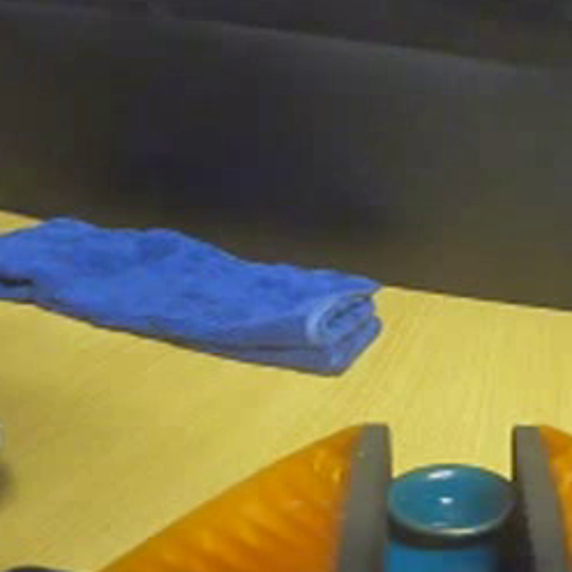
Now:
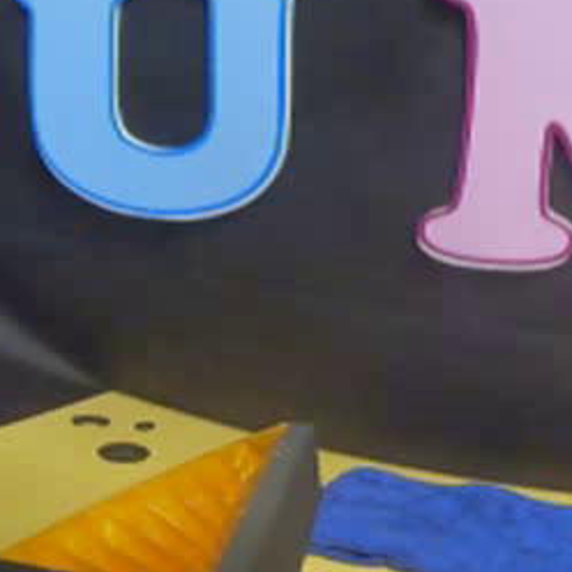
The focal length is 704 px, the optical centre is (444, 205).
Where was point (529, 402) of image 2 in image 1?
[194, 95]
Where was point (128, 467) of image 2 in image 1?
out of view
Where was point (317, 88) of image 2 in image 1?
out of view
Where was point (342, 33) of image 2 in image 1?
out of view
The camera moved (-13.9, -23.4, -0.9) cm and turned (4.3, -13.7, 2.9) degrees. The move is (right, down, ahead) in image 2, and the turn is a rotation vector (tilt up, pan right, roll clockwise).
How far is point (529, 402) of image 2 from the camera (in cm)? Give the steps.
Match in image 1: (194, 95)
Lens distortion: too large to triangulate
Depth by eye ≈ 55.5 cm
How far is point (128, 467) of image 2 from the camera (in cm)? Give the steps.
Match in image 1: out of view, so can't triangulate
Depth by eye ≈ 67.2 cm
